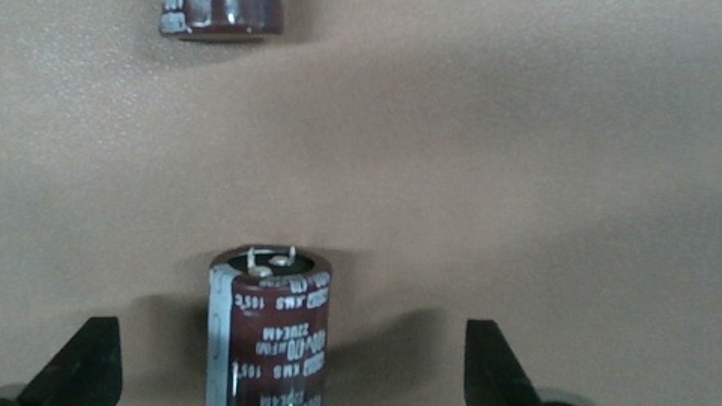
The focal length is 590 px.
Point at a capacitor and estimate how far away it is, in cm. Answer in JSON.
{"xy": [269, 289], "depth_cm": 13.2}
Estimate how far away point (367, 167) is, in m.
0.157
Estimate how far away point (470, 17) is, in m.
0.154
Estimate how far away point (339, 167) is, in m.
0.157
